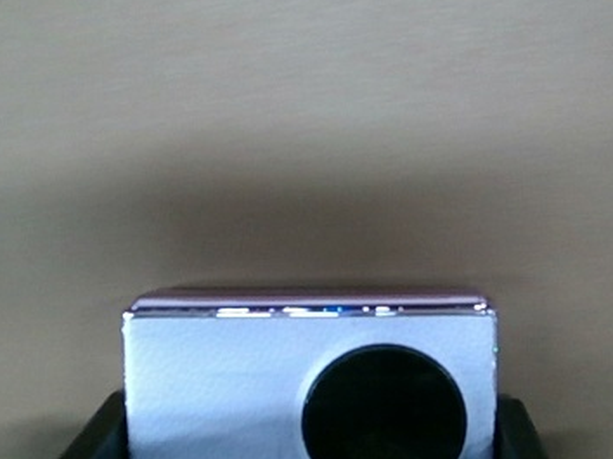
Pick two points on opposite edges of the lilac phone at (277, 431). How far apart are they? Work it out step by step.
True size ≈ 7.1 cm
Edges: (129, 431), (492, 431)
Apparent size = 492 - 129 = 363 px
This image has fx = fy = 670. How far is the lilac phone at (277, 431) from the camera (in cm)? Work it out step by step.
Depth = focal length × true size / apparent size = 670 × 7.1 / 363 = 13.1 cm
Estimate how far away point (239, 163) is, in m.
0.144
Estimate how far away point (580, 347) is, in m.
0.149
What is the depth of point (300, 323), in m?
0.129
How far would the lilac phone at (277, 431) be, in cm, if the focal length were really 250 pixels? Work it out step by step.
Depth = focal length × true size / apparent size = 250 × 7.1 / 363 = 4.9 cm
